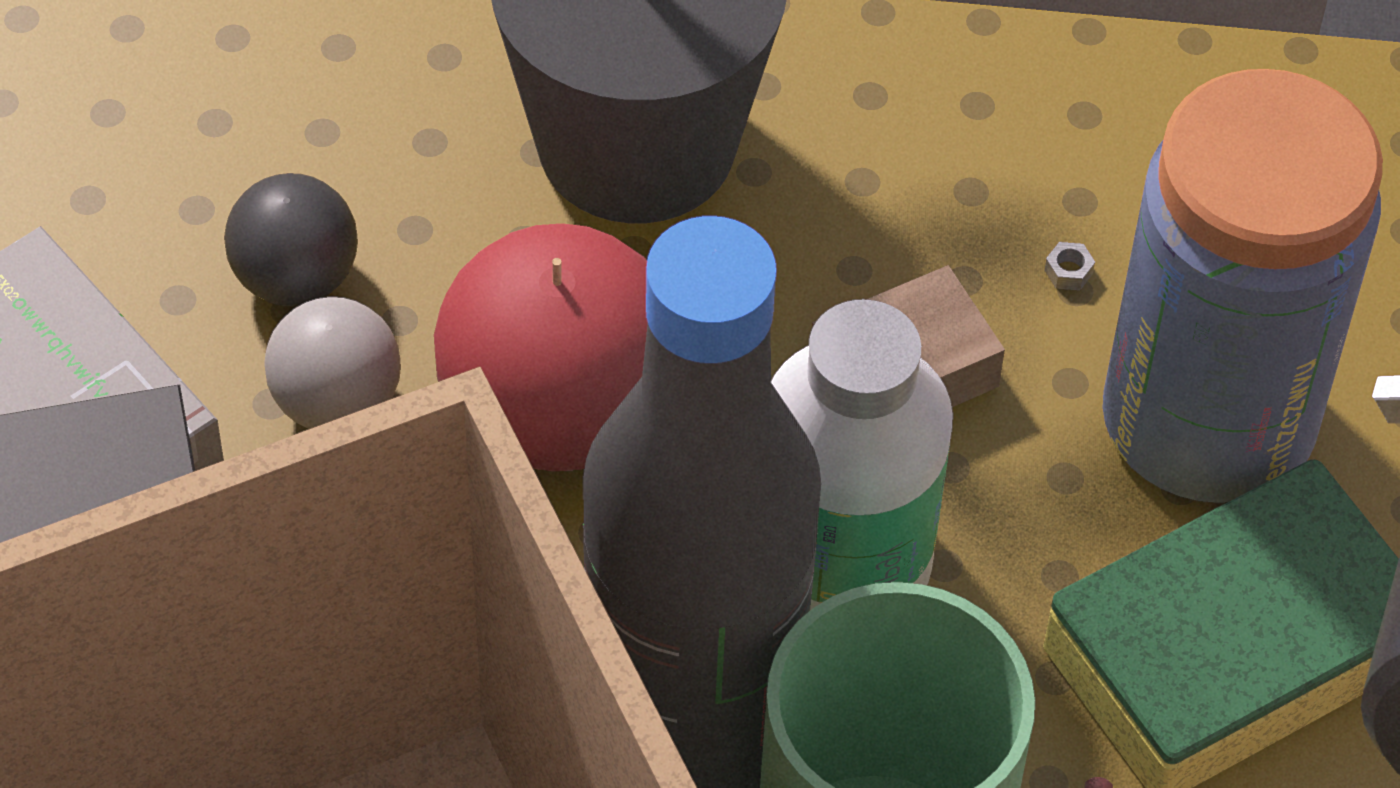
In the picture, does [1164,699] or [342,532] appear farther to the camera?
[1164,699]

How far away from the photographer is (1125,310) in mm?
1094

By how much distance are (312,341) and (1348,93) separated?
34.4cm

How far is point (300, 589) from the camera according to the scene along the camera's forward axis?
98.1 cm

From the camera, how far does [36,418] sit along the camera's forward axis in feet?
3.353

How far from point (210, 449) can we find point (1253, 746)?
31.2cm

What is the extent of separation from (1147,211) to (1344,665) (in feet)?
0.456

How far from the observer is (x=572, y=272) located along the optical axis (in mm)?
1091

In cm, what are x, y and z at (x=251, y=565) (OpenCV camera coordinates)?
(-11.2, 4.3, 96.2)

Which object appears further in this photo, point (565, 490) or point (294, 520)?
point (565, 490)

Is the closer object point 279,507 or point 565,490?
point 279,507

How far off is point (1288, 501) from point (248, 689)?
0.303m

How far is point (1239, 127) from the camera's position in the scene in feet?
3.410

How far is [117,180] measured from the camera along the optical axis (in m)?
1.187

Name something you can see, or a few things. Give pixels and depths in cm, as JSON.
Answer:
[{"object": "bottle", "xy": [705, 501], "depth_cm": 93.8}, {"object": "jar", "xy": [1242, 282], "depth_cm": 103.5}]

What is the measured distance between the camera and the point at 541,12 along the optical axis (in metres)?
1.126

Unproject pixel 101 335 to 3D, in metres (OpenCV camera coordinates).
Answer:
(-0.175, -0.017, 1.125)

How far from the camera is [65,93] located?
1.205 meters
